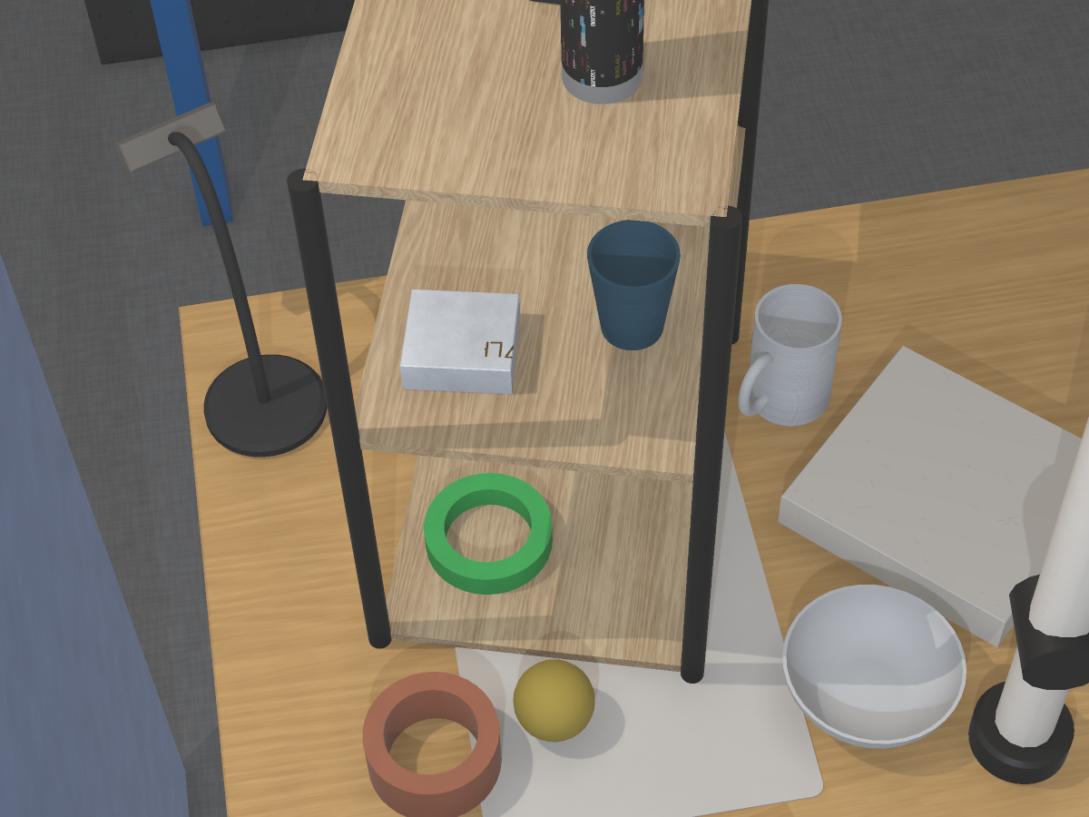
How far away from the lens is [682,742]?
5.379ft

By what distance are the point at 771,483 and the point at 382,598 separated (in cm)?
38.1

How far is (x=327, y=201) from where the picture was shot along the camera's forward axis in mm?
3308

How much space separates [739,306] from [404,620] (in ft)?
1.420

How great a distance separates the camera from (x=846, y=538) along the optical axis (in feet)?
5.640

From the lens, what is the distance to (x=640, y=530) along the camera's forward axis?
1754mm

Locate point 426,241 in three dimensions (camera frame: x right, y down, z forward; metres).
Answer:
(-0.094, -0.133, 1.594)

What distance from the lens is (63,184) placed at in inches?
131.68

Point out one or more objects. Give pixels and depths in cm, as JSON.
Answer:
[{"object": "box", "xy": [937, 491], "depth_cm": 173.6}]

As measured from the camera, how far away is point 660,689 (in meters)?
1.670

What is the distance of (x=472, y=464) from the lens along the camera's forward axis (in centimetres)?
180.1

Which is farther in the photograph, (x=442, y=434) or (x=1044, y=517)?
(x=1044, y=517)

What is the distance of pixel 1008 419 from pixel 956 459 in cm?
6.8

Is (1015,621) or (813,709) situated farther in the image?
(813,709)

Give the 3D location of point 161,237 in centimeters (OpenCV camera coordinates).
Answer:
(-62.6, -28.0, 326.8)

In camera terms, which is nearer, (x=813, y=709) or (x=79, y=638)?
(x=813, y=709)

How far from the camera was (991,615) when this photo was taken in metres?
1.661

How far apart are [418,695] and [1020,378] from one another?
2.132 feet
